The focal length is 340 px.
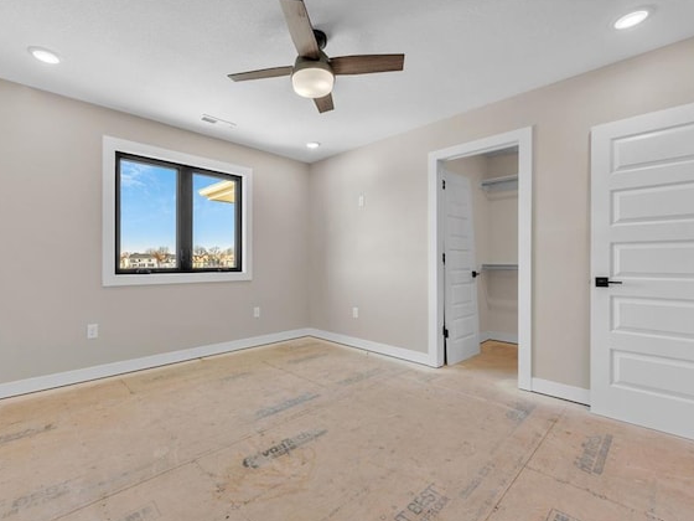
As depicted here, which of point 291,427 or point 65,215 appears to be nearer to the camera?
point 291,427

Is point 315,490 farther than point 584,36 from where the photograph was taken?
No

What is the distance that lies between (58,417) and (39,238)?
1.50 metres

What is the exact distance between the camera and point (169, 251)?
3.66 metres

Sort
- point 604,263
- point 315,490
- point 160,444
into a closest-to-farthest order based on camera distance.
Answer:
point 315,490, point 160,444, point 604,263

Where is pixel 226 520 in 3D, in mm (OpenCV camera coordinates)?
(-519, 1108, 1420)

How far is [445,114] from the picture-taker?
3.42 metres

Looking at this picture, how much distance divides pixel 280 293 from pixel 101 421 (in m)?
2.61

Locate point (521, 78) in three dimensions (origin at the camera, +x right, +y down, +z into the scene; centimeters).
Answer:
(137, -144, 277)

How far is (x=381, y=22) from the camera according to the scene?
2.09m

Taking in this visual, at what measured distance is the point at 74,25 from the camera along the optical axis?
2001 mm

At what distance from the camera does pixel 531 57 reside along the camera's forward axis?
8.19ft

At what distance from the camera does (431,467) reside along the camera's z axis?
184 cm

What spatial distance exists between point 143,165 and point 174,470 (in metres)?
3.01

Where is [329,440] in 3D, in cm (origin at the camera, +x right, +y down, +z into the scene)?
(-12, 110, 207)

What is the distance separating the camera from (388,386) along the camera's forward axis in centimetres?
300

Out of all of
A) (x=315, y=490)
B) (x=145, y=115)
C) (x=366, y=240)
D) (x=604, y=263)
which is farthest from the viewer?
(x=366, y=240)

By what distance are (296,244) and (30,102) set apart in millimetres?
3102

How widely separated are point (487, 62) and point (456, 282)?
7.04ft

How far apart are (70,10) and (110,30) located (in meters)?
0.21

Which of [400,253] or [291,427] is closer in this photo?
[291,427]

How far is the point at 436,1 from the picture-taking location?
1946 mm

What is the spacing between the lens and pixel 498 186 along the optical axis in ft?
16.2
